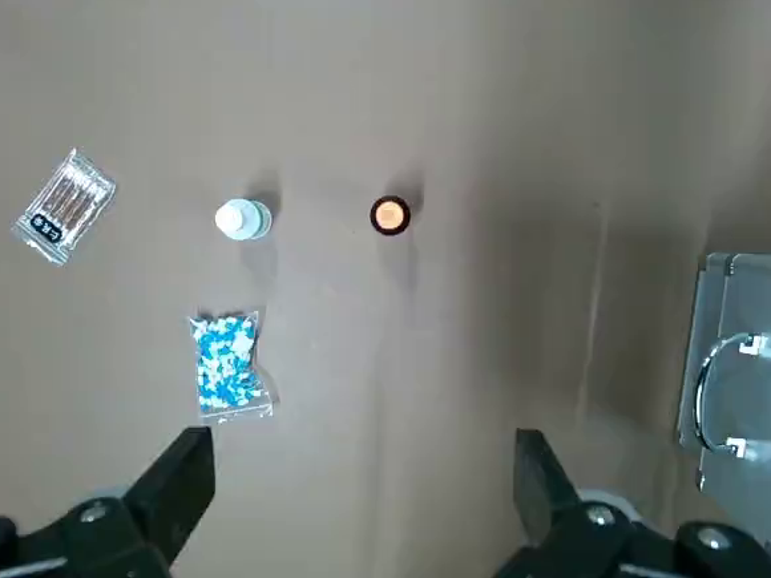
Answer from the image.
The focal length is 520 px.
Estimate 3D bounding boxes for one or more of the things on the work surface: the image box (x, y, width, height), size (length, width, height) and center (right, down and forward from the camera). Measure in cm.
- small white bottle: [215, 199, 58, 42], [4.2, 3.6, 10.1], [-15.7, -7.9, 59.0] cm

